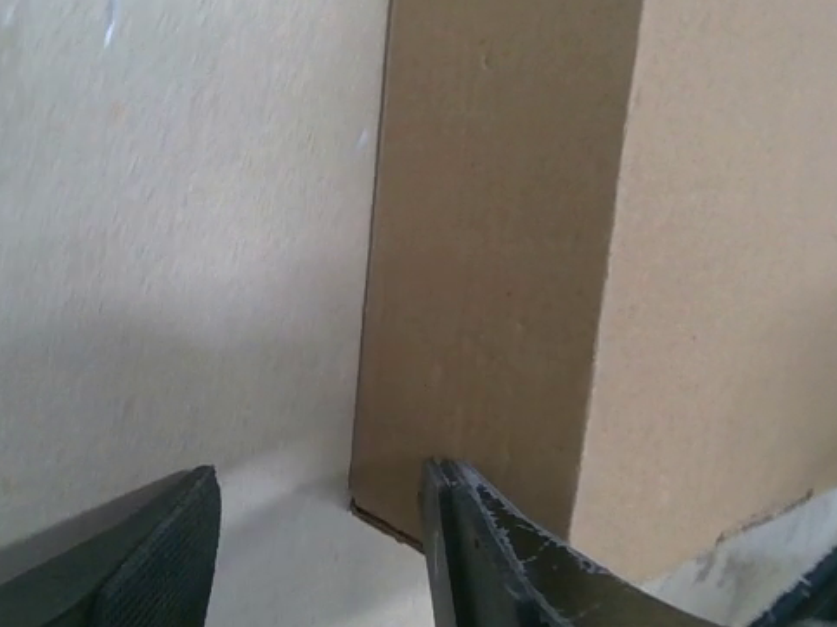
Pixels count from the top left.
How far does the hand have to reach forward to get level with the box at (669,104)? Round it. I'd say 4 centimeters.
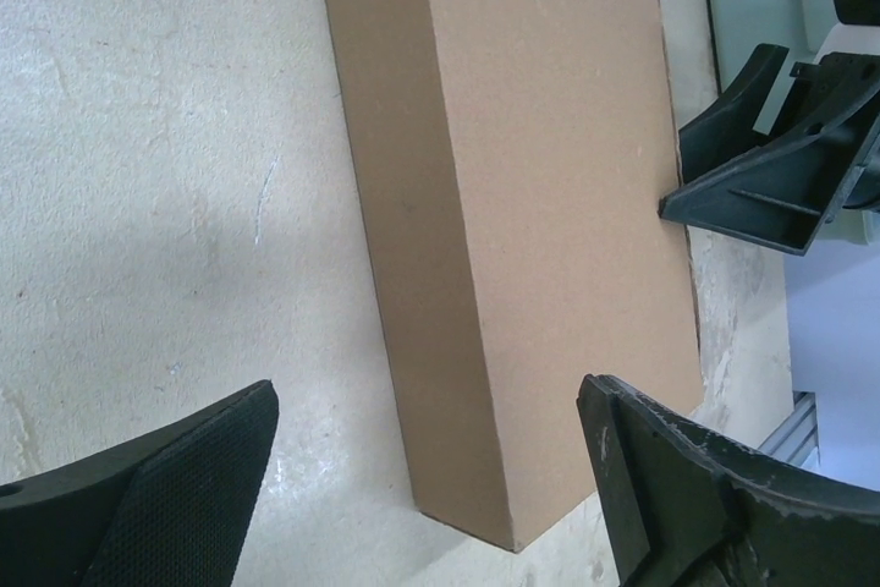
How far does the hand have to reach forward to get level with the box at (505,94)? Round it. I'd say 11 centimeters.
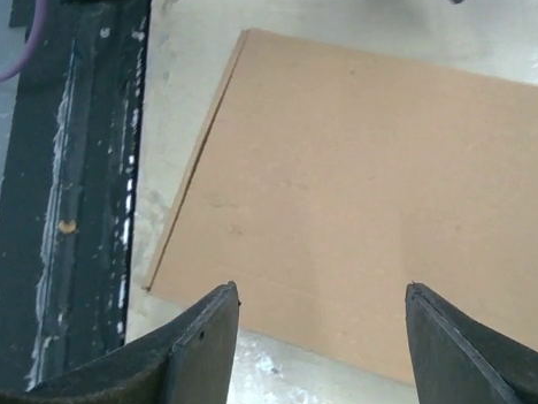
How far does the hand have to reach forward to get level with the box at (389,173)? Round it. I'd say 13 centimeters.
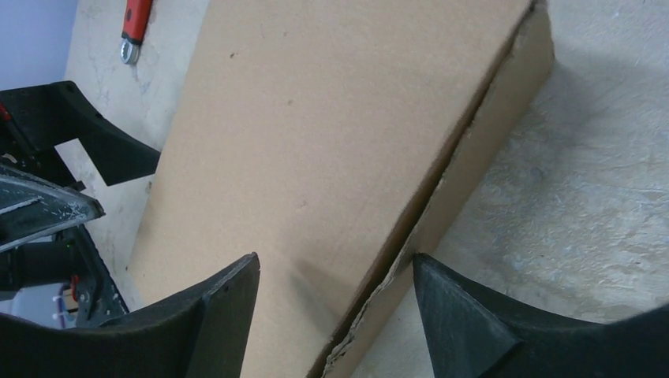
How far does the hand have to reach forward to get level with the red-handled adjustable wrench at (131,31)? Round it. I'd say 33 centimeters.
